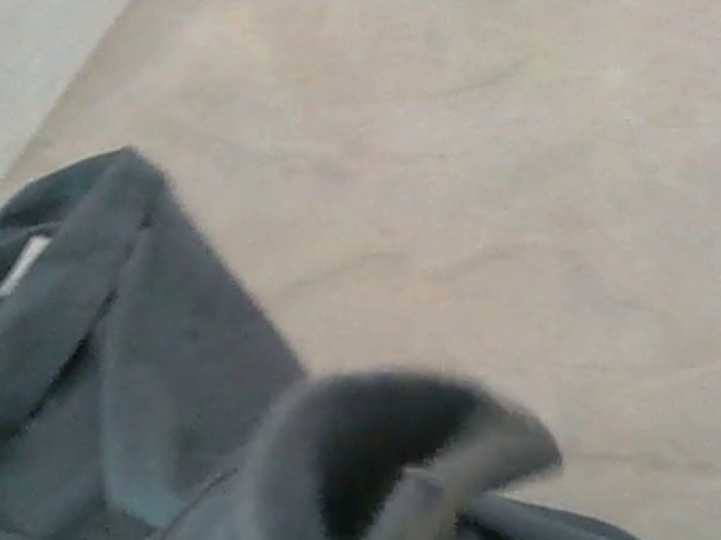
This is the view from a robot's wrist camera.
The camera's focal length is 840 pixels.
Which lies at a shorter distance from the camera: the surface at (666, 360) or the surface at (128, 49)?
The surface at (666, 360)
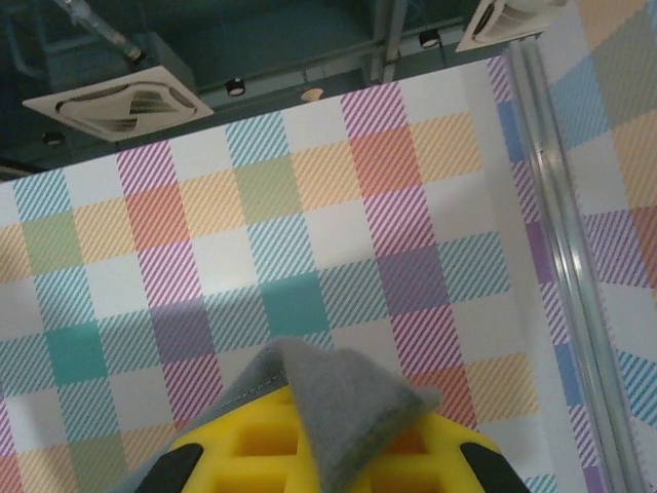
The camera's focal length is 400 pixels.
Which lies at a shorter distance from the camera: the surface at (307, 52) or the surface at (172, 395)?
The surface at (172, 395)
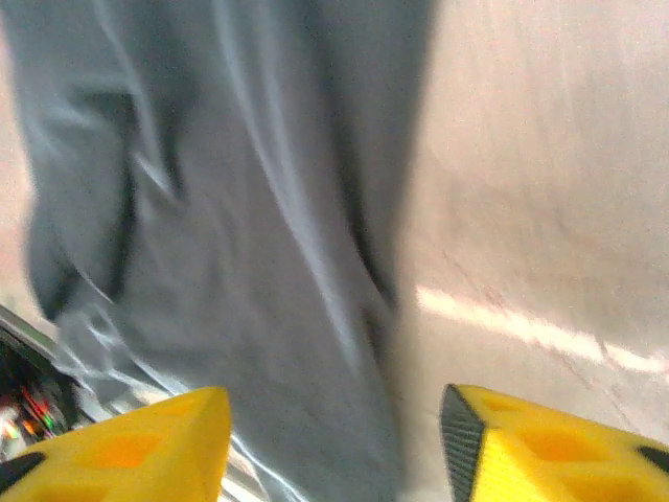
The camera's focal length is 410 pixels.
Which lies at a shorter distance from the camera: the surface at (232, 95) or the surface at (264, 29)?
The surface at (264, 29)
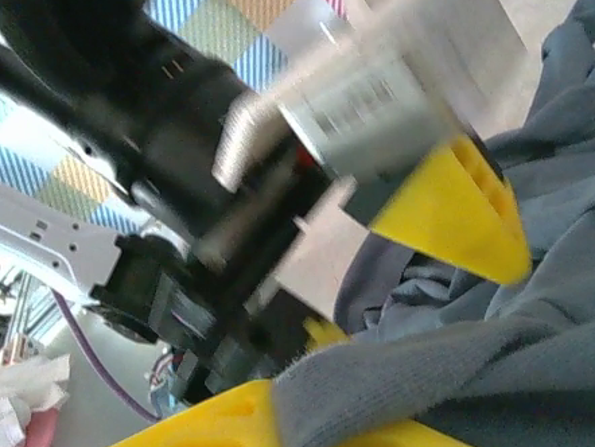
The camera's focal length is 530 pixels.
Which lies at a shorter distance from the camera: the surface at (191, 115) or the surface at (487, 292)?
The surface at (191, 115)
